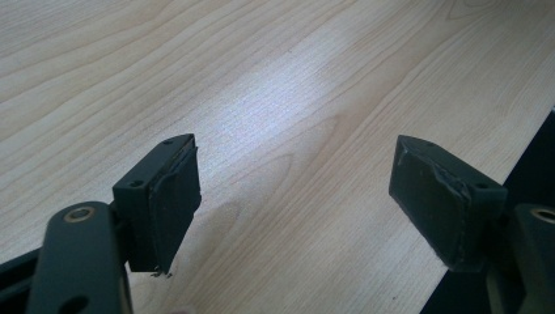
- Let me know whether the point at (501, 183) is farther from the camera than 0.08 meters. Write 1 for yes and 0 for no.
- 1
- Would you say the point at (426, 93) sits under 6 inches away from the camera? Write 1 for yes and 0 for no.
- 0
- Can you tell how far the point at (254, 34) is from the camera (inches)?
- The z-distance from the camera to the point at (254, 34) is 7.3 inches.
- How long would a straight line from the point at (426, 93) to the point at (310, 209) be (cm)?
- As the crow flies, the point at (426, 93) to the point at (310, 209) is 11.8 centimeters.
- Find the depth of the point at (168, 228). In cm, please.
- The depth of the point at (168, 228) is 8.0 centimeters.
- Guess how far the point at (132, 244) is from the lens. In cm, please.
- The point at (132, 244) appears at a camera distance of 7.3 centimeters.
